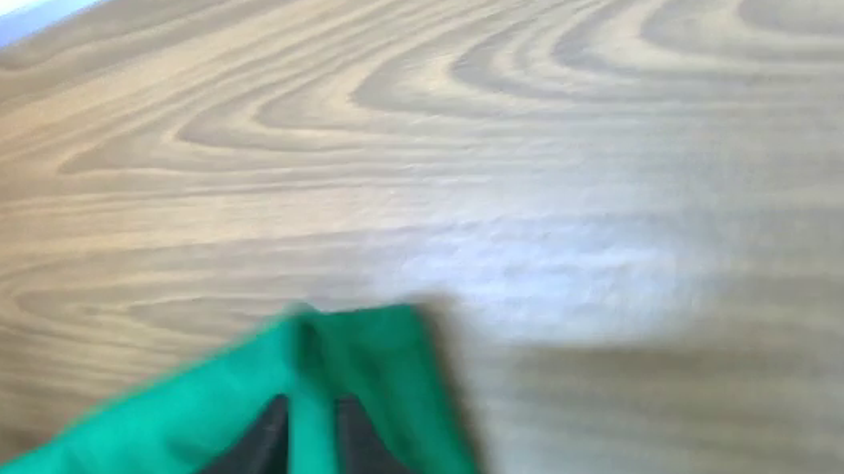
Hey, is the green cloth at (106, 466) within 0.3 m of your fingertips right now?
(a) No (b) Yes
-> b
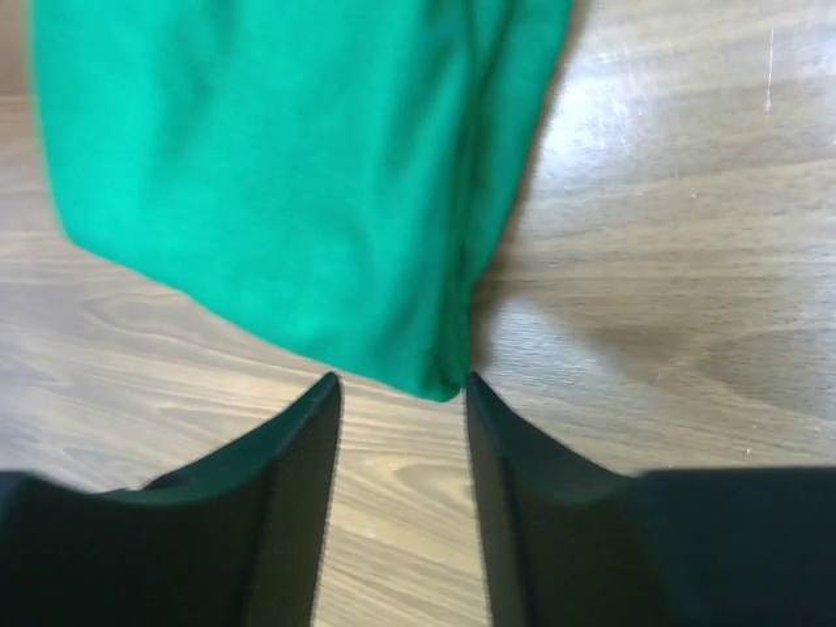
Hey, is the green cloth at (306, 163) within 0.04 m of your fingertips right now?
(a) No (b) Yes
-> a
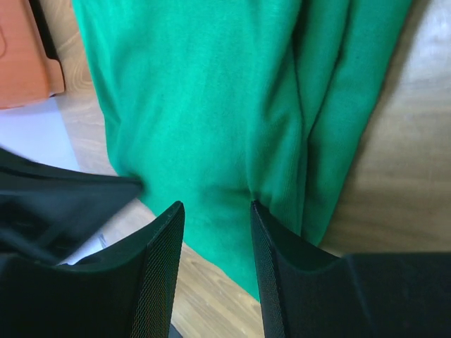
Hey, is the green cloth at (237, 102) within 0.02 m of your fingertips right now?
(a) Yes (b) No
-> b
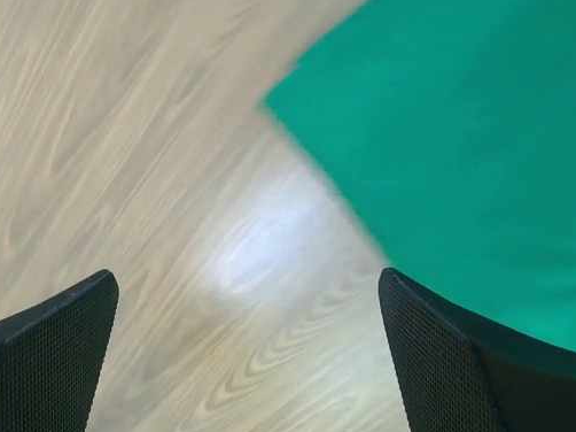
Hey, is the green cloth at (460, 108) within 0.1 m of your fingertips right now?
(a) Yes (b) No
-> b
